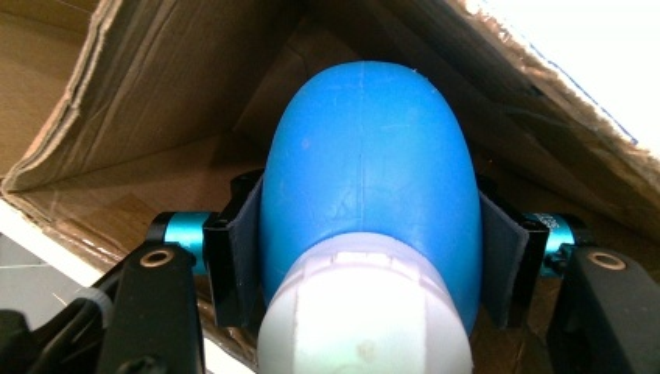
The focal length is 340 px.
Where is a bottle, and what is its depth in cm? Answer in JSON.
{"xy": [369, 225], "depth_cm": 7.5}
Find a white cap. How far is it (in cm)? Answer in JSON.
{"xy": [363, 317], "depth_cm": 5.4}
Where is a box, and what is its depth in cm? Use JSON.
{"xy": [193, 67], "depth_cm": 12.4}
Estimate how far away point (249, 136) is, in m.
0.235
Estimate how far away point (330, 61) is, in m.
0.220
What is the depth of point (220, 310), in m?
0.081
